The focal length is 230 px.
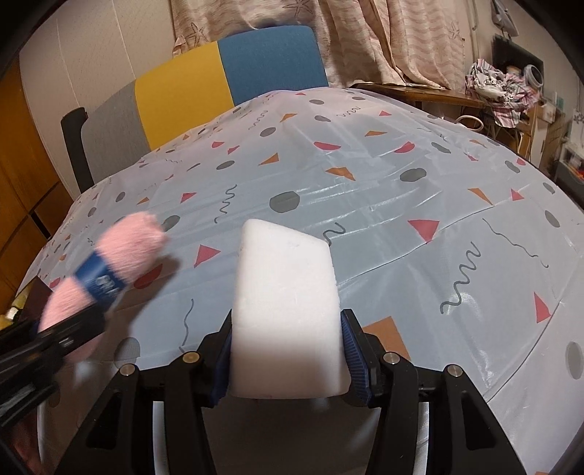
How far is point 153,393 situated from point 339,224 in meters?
0.17

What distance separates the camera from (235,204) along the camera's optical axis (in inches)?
9.16

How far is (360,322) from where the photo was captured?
122 mm

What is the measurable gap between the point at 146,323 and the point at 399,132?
0.40 metres

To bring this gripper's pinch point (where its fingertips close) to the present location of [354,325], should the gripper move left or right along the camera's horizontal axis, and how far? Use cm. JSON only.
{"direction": "right", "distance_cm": 3.0}

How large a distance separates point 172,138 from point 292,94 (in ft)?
1.84

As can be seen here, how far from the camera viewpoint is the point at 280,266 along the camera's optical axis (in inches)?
4.62

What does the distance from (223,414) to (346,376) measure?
70mm

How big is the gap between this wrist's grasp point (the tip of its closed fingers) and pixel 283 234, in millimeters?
49

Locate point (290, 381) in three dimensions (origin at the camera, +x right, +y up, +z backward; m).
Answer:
(0.000, -0.056, -0.088)

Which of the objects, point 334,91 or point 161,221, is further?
point 334,91

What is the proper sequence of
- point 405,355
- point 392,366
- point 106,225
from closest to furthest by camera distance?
point 392,366
point 405,355
point 106,225

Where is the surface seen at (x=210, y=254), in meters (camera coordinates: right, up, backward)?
(-0.069, 0.000, -0.188)

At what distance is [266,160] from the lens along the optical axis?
0.961 feet

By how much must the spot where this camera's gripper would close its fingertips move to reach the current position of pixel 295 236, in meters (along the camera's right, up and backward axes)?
(0.002, 0.048, -0.007)

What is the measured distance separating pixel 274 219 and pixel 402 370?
0.17 metres

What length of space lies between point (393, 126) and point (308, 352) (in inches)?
14.29

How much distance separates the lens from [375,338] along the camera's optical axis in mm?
90

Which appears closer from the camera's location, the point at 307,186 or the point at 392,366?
the point at 392,366

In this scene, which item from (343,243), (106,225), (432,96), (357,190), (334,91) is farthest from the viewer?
(432,96)

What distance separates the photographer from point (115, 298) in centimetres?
11.5

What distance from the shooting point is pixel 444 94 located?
54.8cm

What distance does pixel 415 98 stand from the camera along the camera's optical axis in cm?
53.3

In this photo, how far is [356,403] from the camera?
91mm

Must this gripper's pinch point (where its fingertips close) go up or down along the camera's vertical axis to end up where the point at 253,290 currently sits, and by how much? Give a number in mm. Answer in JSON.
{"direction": "up", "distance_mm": 20}

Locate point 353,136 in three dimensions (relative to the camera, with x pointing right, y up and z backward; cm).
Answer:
(9.1, 17.1, -28.3)

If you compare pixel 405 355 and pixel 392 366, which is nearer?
pixel 392 366
